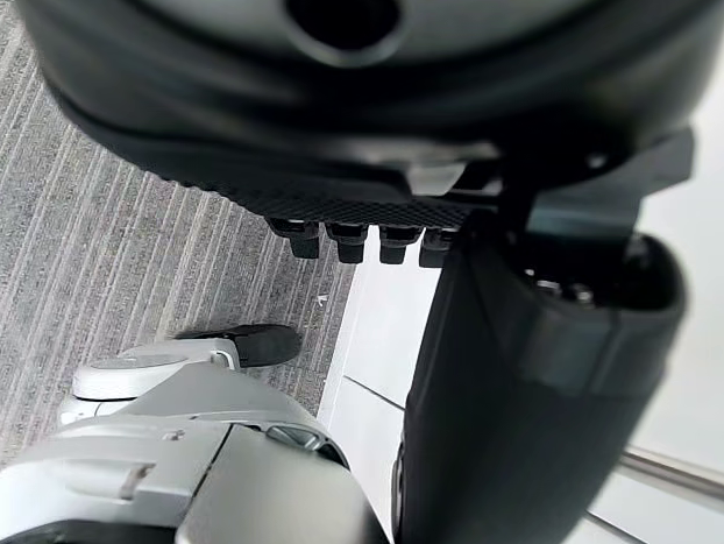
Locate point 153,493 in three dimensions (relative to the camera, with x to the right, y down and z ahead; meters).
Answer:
(-0.065, 0.069, 0.107)

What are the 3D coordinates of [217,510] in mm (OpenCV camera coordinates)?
(-44, 72, 103)

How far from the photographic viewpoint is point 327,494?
0.398 feet

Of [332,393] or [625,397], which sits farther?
[332,393]

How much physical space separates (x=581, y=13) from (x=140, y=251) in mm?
647

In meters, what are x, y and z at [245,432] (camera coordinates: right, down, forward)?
(-0.052, 0.071, 0.153)

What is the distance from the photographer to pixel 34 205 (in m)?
0.533

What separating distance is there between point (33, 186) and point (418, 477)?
702 millimetres

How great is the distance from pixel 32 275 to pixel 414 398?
67.2cm

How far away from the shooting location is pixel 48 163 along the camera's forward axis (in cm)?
54.2

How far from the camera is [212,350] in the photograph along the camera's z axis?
390mm

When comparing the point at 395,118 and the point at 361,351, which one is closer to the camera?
the point at 395,118

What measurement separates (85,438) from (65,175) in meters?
0.578

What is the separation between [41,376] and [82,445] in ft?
1.812

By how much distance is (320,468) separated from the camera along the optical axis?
138 mm

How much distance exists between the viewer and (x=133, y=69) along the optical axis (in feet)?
0.162

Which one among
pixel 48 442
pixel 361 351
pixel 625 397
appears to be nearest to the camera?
pixel 625 397

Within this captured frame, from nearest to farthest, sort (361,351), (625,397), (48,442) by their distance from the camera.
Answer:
(625,397)
(48,442)
(361,351)

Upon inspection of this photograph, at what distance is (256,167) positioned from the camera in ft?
0.197

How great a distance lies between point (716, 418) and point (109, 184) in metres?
0.709

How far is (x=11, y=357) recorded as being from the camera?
1.673 feet

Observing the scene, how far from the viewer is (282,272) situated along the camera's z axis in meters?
0.636
